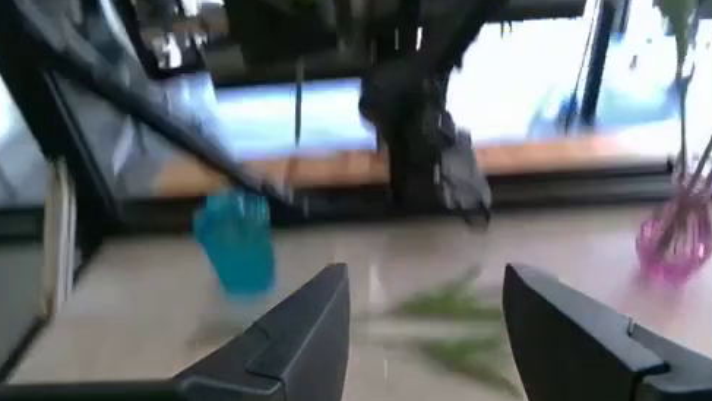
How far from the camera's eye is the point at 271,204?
53.1 cm

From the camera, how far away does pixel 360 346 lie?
0.404 meters

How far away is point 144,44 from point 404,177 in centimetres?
29.7

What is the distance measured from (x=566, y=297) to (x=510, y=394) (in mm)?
309

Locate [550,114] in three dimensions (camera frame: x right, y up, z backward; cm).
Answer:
(103.3, 45.4, -243.8)

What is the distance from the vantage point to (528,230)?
50.3 centimetres

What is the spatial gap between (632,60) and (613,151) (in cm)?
284.7

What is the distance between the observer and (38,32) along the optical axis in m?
0.434

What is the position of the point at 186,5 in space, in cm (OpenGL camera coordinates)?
(-9.4, 10.9, -27.1)

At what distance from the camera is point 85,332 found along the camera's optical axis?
451mm

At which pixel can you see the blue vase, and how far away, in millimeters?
[237,239], 435 millimeters

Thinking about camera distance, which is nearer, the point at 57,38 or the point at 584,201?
the point at 57,38

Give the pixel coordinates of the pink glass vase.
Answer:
(673,239)

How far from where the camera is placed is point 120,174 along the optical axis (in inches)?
22.44

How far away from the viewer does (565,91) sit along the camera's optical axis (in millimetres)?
2629

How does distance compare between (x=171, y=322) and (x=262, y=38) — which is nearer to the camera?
(x=262, y=38)

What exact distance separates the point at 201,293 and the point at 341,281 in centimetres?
42.2

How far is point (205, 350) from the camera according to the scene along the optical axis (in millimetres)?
419

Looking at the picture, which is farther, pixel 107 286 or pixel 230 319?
pixel 107 286
